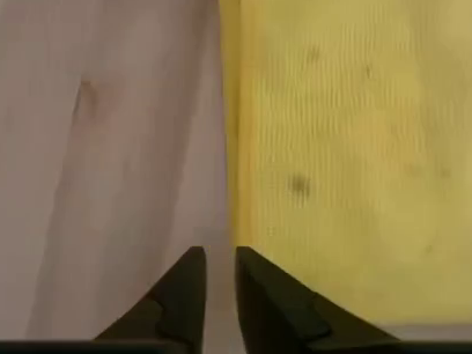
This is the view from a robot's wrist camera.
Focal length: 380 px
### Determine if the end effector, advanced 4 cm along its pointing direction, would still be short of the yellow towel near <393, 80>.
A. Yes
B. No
A

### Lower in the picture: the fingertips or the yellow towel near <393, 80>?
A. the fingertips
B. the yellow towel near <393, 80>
A

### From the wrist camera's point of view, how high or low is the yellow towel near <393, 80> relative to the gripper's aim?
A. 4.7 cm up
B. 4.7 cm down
A

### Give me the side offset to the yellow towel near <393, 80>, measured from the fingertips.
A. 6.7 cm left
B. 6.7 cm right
B

